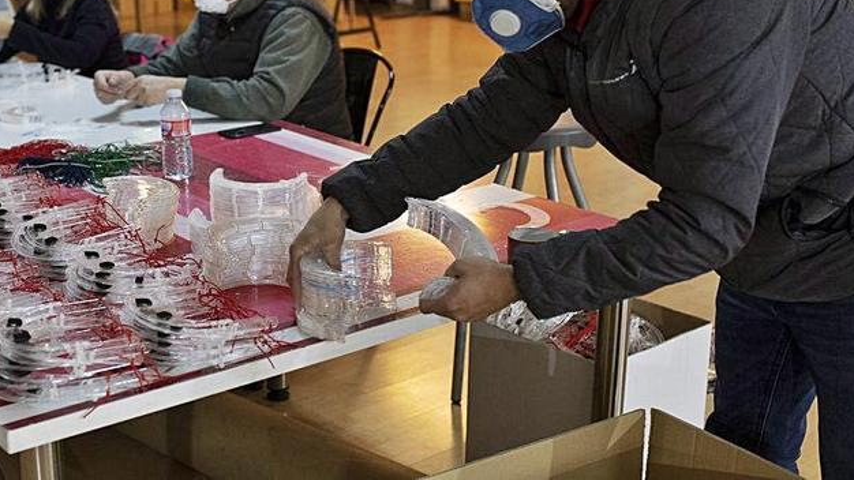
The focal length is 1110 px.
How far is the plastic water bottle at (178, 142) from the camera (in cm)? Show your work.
Edges: (173, 89), (178, 183)
Actual size parallel to the image plane ≈ 21.1 cm
Apparent size = √((178 - 173)² + (183 - 89)²) = 94 px
Depth = focal length × actual size / apparent size = 1110 × 21.1 / 94 = 249.2 cm
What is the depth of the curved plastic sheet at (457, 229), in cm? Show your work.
Edges: (408, 199), (495, 260)
Actual size parallel to the image plane ≈ 18.7 cm
Apparent size = √((495 - 408)² + (260 - 199)²) = 106 px
Depth = focal length × actual size / apparent size = 1110 × 18.7 / 106 = 195.8 cm
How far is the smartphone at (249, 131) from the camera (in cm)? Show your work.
Edges: (220, 136), (278, 126)
Actual size parallel to the image plane ≈ 14.8 cm
Apparent size = √((278 - 220)² + (136 - 126)²) = 59 px
Depth = focal length × actual size / apparent size = 1110 × 14.8 / 59 = 278.4 cm
